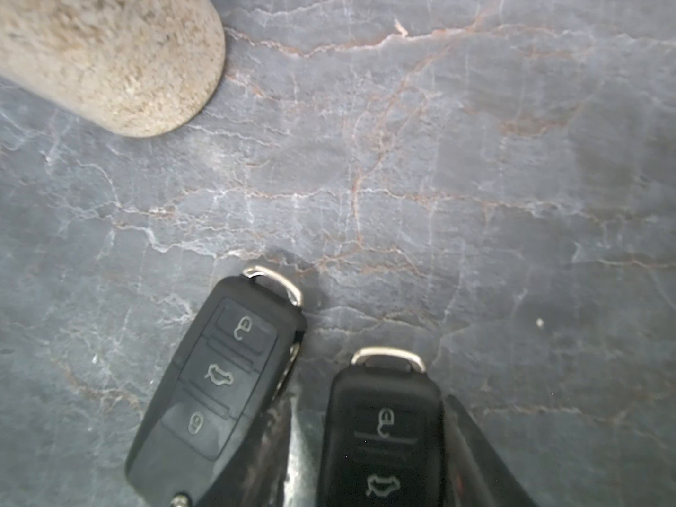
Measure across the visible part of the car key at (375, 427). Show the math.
Physical size ≈ 3.1 cm
Edges: (324, 427), (442, 427)
Apparent size = 442 - 324 = 118 px
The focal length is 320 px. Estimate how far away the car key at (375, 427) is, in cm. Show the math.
Distance from the camera = focal length × physical size / apparent size = 320 × 3.1 / 118 = 8.4 cm
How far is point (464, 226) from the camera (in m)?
0.106
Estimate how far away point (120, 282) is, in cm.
11.8
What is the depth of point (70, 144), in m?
0.130
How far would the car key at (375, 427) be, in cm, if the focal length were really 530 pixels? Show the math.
Distance from the camera = focal length × physical size / apparent size = 530 × 3.1 / 118 = 13.9 cm
